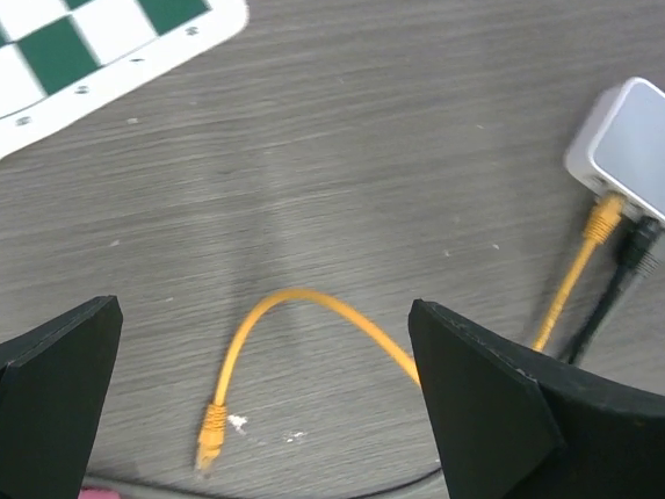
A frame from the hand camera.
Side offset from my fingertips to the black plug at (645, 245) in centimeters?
24.5 to the right
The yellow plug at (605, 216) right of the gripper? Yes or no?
Yes.
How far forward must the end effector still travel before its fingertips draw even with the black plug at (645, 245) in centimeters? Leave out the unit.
12.4
